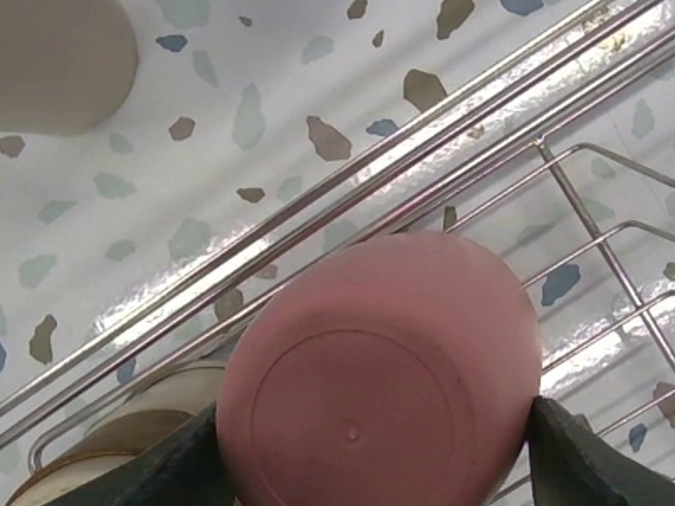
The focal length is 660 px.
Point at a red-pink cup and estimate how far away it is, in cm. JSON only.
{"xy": [378, 389], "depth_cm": 11.3}
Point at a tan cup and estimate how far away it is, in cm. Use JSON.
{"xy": [2, 36], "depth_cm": 15.5}
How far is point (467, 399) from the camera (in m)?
0.11
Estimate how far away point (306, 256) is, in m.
0.25
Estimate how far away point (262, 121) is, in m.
0.25
